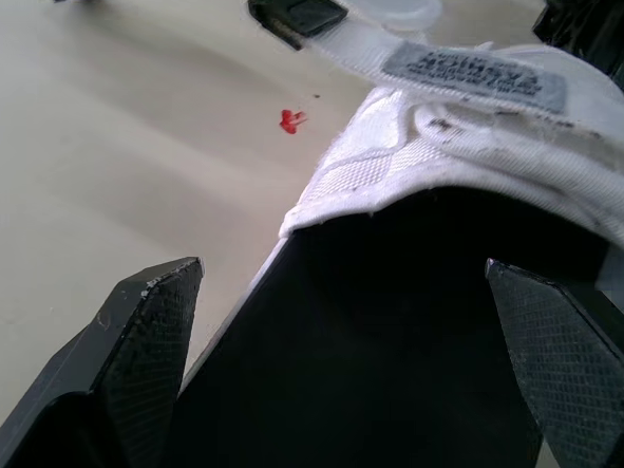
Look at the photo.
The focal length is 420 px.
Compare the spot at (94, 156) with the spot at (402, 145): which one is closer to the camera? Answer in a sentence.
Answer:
Comparing how far the spot at (94, 156) and the spot at (402, 145) are from the camera, the nearer is the spot at (402, 145).
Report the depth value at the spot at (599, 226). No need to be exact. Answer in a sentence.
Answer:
From where the picture was taken, the spot at (599, 226) is about 97 mm away.
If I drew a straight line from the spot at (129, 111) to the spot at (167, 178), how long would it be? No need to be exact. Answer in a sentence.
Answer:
The distance from the spot at (129, 111) to the spot at (167, 178) is 36 mm.
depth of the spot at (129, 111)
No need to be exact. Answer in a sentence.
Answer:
From where the picture was taken, the spot at (129, 111) is about 158 mm away.
